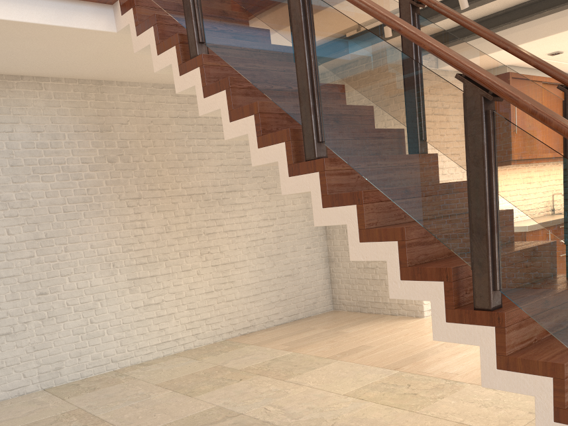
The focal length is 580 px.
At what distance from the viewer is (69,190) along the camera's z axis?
5793 mm

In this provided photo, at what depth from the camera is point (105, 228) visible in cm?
598

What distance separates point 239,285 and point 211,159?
4.88ft

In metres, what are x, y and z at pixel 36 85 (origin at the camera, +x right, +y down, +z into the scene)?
(-2.26, -1.13, 5.71)

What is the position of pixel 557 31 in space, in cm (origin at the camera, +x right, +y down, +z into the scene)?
(266, -173, 598)

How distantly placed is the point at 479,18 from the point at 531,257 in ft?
14.2

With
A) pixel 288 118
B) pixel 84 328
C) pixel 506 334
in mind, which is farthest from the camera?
pixel 84 328

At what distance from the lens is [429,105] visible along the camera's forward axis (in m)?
2.66

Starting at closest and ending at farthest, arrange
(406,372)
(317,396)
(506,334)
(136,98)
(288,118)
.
(506,334), (288,118), (317,396), (406,372), (136,98)

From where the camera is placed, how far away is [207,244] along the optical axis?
22.0 feet

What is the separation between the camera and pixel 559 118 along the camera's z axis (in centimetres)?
221

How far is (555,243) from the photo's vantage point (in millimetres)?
2235

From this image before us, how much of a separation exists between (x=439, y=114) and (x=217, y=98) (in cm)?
164

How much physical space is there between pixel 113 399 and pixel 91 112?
9.26ft

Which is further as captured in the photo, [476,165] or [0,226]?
[0,226]

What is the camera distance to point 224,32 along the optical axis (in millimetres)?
3773

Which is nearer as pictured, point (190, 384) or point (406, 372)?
point (406, 372)

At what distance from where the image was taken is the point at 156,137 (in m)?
6.43

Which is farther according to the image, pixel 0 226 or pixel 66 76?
pixel 66 76

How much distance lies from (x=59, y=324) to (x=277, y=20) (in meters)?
3.72

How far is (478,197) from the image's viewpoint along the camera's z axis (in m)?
2.44

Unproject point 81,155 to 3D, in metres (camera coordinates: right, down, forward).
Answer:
(-1.95, -0.53, 5.91)

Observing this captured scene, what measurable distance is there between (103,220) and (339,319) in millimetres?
3082
